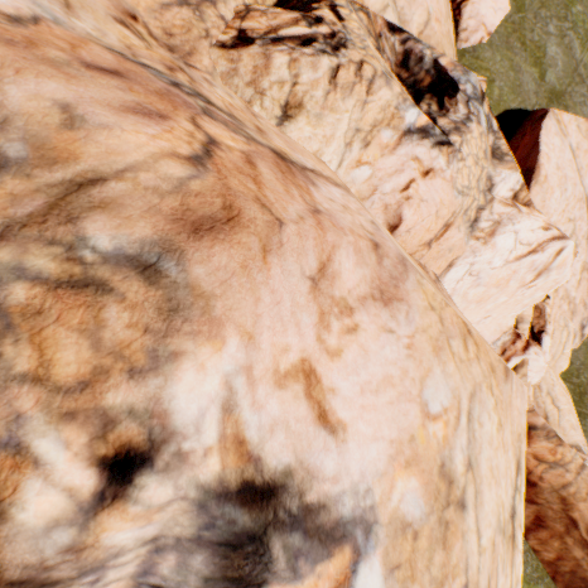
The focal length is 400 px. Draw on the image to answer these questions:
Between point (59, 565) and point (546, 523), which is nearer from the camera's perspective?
point (59, 565)

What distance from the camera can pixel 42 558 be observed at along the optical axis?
1664 millimetres

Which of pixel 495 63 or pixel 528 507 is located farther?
pixel 495 63

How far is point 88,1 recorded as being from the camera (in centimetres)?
424

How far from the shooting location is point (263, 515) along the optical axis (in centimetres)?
214

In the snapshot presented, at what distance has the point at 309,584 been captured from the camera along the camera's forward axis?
87.8 inches

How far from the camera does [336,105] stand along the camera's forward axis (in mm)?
5762

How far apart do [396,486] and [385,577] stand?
57 centimetres

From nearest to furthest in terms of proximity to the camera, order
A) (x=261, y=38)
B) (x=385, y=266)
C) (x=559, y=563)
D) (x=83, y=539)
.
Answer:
(x=83, y=539), (x=385, y=266), (x=261, y=38), (x=559, y=563)

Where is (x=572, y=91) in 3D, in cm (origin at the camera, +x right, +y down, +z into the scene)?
(956, -703, 1514)

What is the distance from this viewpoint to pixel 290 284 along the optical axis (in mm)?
2653

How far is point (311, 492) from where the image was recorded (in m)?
2.41

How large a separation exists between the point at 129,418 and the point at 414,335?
269 centimetres

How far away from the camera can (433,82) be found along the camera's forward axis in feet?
25.0

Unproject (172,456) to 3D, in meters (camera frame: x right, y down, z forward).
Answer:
(-0.60, 0.78, 1.89)

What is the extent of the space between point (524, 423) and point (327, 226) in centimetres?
441

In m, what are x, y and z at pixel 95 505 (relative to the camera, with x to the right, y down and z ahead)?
(-0.91, 0.97, 1.75)

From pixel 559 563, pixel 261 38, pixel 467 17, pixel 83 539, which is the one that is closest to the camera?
pixel 83 539

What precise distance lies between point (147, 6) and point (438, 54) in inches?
206

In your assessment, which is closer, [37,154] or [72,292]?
[72,292]

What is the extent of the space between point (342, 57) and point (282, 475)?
5.65 metres

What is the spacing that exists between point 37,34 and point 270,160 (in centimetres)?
201

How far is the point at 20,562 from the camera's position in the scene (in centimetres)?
164
